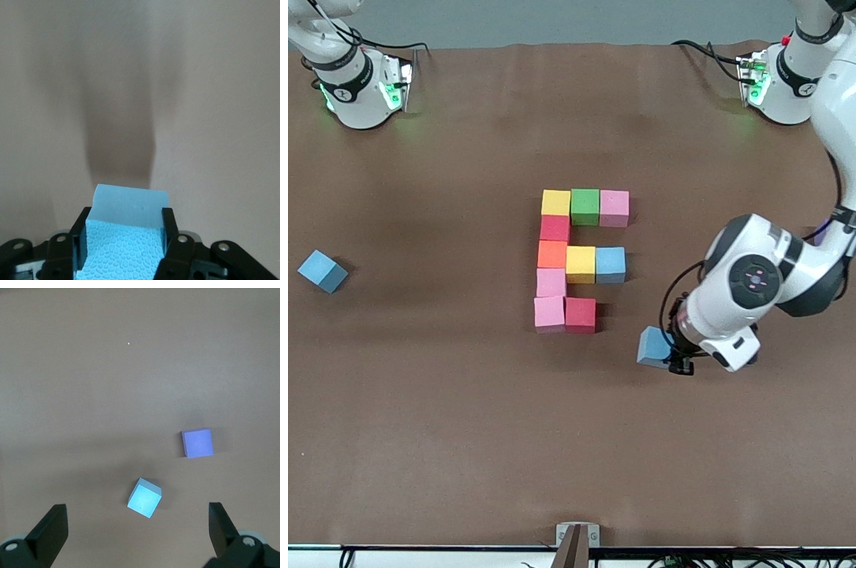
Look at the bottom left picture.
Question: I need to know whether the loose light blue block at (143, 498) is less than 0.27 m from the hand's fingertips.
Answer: No.

